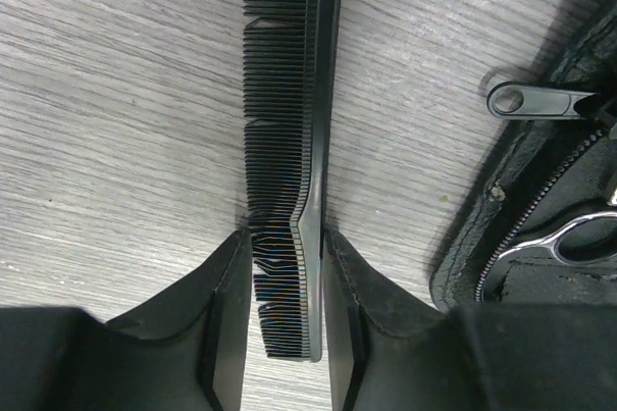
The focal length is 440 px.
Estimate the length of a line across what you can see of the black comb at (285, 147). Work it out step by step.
True size ~ 2.3 cm
Opposite edges: (245, 145), (328, 150)
Size in pixels = sqrt((328 - 245)**2 + (150 - 145)**2) = 83 px
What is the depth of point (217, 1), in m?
0.101
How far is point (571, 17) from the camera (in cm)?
10.3
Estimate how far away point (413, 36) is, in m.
0.106
